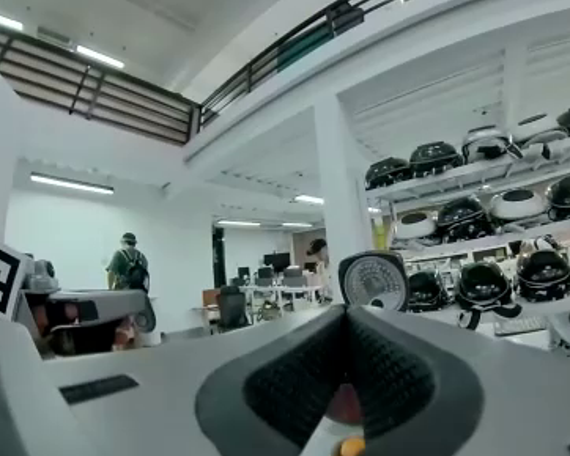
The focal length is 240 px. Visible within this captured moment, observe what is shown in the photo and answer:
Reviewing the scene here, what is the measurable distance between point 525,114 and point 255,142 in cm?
341.4

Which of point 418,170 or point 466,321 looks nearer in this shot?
point 466,321

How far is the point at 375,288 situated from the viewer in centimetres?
83.4

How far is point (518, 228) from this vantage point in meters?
0.858

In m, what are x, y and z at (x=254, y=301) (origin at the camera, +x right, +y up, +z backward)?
(-0.866, -1.996, -6.667)

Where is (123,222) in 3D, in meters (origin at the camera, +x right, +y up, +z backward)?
(-2.699, 0.024, -3.834)

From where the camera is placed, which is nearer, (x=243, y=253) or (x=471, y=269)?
(x=471, y=269)

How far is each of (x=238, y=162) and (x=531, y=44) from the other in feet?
12.180

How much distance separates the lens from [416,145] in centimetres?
291.0

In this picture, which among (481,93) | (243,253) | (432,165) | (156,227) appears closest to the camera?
(432,165)

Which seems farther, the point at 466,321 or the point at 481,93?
the point at 481,93

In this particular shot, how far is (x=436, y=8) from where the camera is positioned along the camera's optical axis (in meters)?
0.946

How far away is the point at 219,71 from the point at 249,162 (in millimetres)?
2763

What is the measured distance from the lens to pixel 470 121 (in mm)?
2206

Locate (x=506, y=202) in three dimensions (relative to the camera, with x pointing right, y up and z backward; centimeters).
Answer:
(119.3, 10.5, -94.6)

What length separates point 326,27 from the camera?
194.8 centimetres

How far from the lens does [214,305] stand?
464.2cm

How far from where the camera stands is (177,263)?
14.599 ft

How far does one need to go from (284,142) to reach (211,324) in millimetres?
3526

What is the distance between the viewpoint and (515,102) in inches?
58.10

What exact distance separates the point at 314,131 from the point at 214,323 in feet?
12.526

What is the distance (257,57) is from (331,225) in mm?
2515

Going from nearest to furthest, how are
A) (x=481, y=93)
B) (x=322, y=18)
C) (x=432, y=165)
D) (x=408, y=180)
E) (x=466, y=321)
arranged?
(x=466, y=321) → (x=432, y=165) → (x=408, y=180) → (x=481, y=93) → (x=322, y=18)
